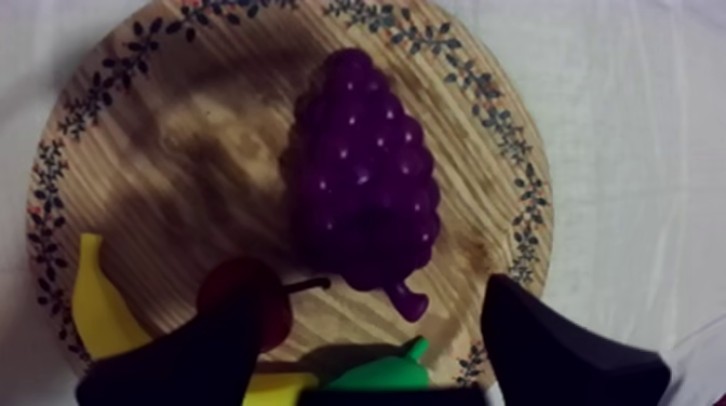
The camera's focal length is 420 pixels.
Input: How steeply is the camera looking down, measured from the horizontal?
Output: approx. 74°
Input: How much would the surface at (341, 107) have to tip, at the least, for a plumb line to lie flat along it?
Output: approx. 57°
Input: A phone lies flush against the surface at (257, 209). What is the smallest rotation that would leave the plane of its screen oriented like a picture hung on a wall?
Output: approx. 89°
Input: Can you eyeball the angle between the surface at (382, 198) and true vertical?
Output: approx. 85°
